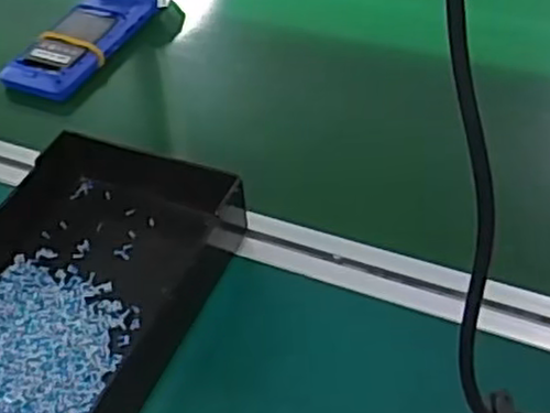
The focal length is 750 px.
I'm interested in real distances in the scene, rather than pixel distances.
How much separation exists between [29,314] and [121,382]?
0.365 ft

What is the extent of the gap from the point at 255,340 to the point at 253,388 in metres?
0.033

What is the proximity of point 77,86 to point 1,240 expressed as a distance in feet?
0.645

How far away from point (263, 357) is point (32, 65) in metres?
0.395

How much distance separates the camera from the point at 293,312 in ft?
1.722

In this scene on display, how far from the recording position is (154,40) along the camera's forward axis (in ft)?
2.746

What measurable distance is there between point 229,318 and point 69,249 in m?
0.140

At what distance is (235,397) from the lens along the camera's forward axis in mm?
481

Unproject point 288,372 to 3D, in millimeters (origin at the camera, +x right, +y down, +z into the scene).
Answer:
(8, 105, 493)

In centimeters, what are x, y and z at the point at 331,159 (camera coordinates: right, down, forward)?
(9.3, -8.0, 124.3)

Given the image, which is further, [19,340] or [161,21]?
[161,21]

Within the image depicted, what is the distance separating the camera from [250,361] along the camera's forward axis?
0.495 meters

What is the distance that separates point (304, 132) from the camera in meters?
1.253

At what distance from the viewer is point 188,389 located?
19.08 inches

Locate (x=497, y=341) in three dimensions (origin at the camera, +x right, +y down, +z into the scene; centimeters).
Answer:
(15.0, 9.0, 52.1)

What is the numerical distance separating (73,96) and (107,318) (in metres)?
0.280

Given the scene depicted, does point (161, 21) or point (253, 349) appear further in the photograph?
point (161, 21)

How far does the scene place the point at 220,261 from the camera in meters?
0.543

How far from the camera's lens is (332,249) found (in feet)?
1.860

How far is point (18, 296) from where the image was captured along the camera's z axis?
539 millimetres
